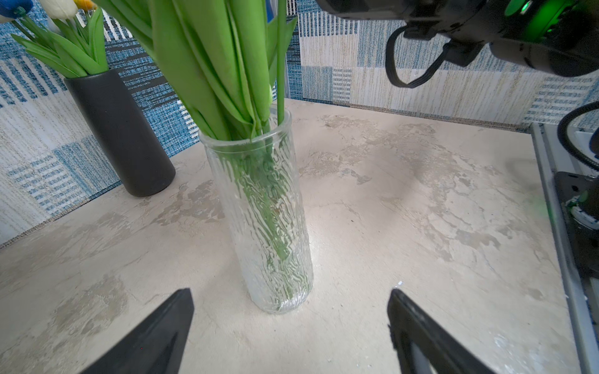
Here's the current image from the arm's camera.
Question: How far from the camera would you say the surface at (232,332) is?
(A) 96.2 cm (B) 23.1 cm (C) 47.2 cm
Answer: (B) 23.1 cm

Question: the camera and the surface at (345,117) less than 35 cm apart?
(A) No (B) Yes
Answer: (A) No

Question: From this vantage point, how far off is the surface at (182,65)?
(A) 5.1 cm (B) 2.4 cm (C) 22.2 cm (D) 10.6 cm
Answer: (D) 10.6 cm

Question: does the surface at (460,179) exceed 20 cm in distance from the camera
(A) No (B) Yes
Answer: (B) Yes

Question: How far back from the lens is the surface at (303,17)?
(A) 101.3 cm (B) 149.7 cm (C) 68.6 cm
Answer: (C) 68.6 cm

